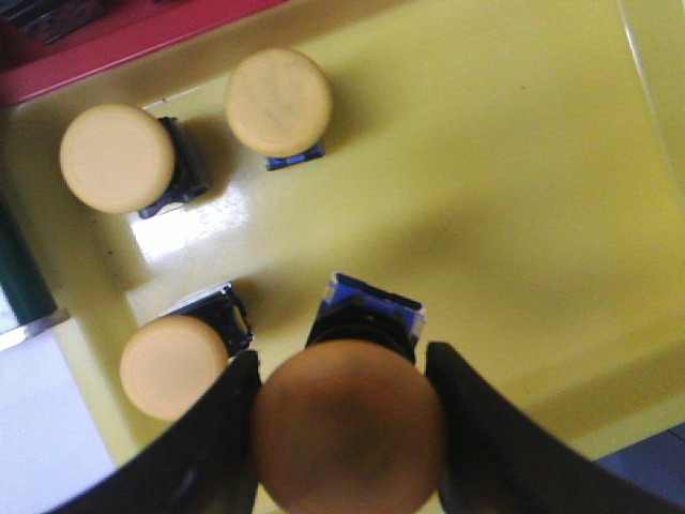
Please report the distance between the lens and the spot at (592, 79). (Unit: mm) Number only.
269
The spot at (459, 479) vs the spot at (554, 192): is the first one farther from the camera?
No
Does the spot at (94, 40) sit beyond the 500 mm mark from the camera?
No
